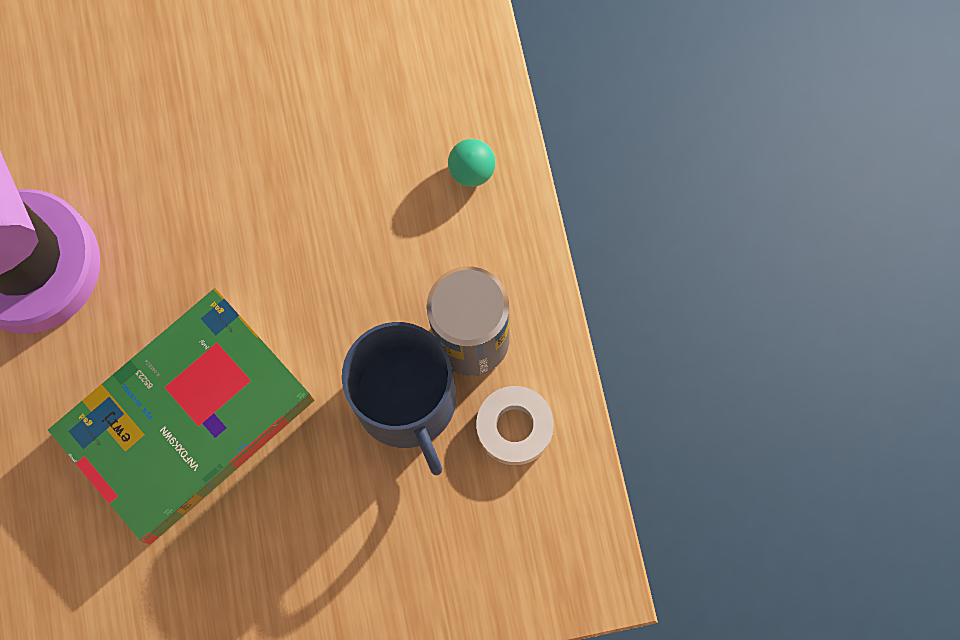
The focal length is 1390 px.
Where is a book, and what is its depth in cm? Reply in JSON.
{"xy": [180, 416], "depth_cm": 118.0}
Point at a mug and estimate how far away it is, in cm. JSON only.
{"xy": [401, 387], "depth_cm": 121.1}
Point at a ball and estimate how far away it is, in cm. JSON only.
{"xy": [471, 162], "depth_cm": 122.1}
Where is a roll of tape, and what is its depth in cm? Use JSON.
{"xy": [507, 403], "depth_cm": 119.0}
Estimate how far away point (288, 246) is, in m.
1.249
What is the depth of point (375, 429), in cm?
113.3
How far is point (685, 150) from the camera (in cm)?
207.2
